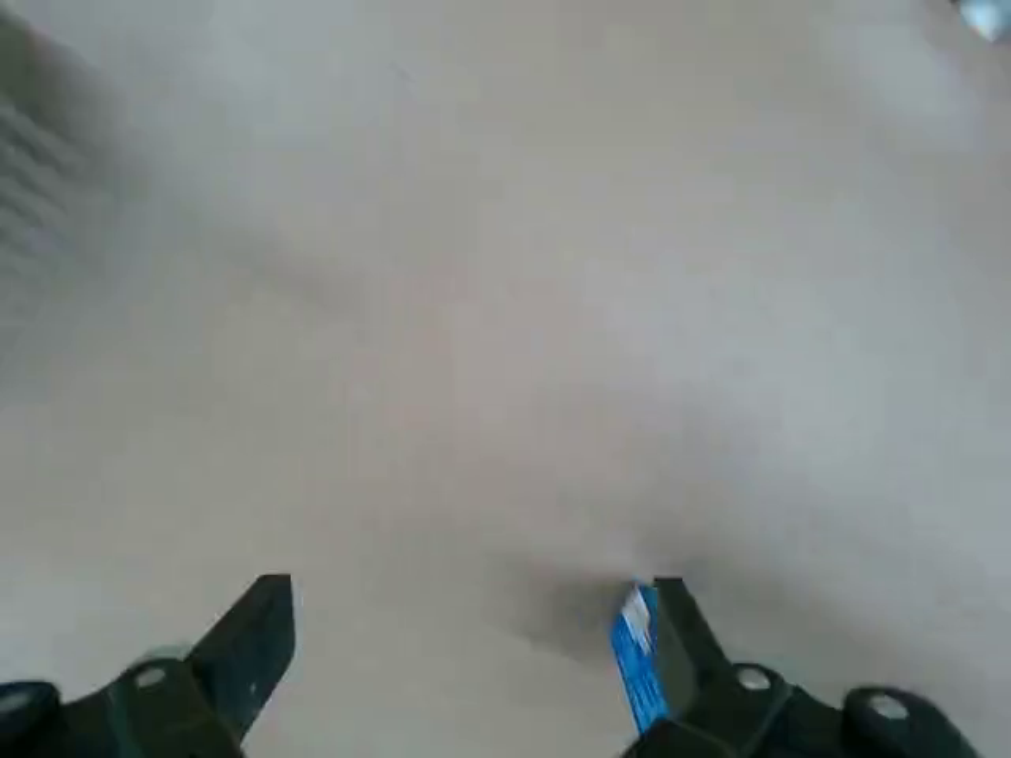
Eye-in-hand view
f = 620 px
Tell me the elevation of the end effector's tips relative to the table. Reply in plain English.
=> The tips are 29.8 cm up.
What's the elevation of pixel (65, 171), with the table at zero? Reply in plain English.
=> It's 0.0 cm up.
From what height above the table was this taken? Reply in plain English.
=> The camera is at 43.8 cm.
